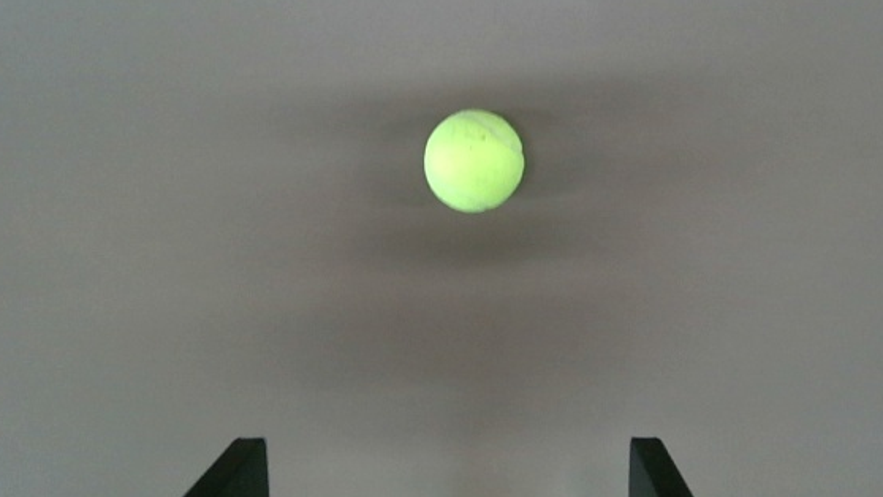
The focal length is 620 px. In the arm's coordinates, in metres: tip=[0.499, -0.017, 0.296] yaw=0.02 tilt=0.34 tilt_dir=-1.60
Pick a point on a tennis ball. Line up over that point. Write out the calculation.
Tennis ball: pixel (475, 162)
Spot straight below the gripper: (476, 157)
Gap right in the picture: about -0.001 m
Gap up in the picture: about -0.003 m
Picture right, in the arm's axes = (cos(yaw), sin(yaw)) = (cos(0.02), sin(0.02)) = (1.000, 0.020)
Picture up, in the arm's axes = (-sin(yaw), cos(yaw)) = (-0.020, 1.000)
Move = gap right * picture right + gap up * picture up = -0.001 * (1.000, 0.020) + (-0.003) * (-0.020, 1.000) = (-0.001, -0.003) m
New position = tip + move = (0.499, -0.017) + (-0.001, -0.003) = (0.498, -0.020) m
Distance to move = sqrt((-0.001)^2 + (-0.003)^2) = 0.003 m
Lined up before the move (within 0.02 m)? 0.003 < 0.02, so yes
